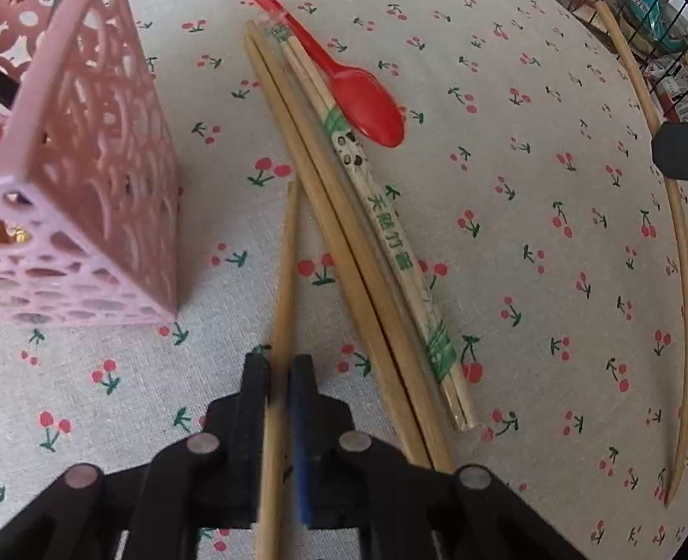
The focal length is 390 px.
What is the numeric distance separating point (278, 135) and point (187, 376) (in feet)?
0.335

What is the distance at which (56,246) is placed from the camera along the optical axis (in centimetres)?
5.7

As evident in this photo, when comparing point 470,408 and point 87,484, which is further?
point 470,408

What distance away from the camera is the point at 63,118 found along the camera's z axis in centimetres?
4.5

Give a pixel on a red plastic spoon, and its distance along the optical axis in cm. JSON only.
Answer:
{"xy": [358, 98], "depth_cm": 15.8}

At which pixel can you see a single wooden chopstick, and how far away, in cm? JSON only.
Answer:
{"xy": [285, 276], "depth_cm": 13.5}

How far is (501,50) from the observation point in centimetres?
20.3

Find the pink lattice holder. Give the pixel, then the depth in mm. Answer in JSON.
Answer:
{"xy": [40, 200], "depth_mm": 42}

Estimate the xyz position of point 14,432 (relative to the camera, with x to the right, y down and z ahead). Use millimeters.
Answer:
(-119, 60, 99)

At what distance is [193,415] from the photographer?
0.117 m

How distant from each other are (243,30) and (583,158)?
19.9 cm

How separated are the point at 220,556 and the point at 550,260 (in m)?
0.175

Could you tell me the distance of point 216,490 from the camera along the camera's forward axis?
0.221ft

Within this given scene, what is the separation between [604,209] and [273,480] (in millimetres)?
203

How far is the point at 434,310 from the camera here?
0.138 metres

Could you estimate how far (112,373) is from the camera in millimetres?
115

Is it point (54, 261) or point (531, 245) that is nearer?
point (54, 261)

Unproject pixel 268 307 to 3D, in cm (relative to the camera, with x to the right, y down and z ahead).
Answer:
(-2.6, 0.9, 13.2)

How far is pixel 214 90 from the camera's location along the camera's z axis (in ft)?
0.514

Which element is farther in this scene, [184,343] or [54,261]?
[184,343]
